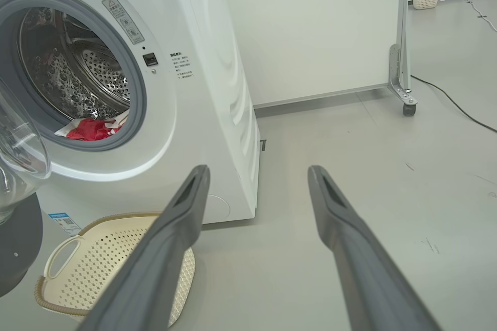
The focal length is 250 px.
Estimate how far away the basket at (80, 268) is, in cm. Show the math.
True size ≈ 24.0 cm
Endpoints: (50, 310), (119, 214)
Apparent size = √((119 - 50)² + (310 - 214)²) = 118 px
Depth = focal length × true size / apparent size = 250 × 24.0 / 118 = 50.8 cm
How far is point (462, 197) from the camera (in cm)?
61.8
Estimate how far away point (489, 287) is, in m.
0.45
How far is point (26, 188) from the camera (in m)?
0.37
